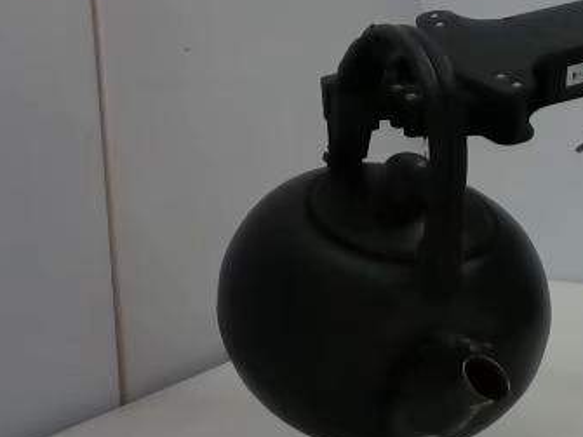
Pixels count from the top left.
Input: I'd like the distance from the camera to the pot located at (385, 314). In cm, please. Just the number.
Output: 35.4
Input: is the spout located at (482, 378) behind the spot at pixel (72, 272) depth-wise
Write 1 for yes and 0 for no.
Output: 0
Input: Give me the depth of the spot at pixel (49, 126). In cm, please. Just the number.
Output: 59.0
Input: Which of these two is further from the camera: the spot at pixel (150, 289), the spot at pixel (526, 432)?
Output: spot at pixel (150, 289)
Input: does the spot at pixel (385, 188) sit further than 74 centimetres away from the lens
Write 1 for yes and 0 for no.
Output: 0
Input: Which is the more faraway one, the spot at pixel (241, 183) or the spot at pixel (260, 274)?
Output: spot at pixel (241, 183)
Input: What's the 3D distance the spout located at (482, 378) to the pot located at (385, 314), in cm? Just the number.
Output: 3.9
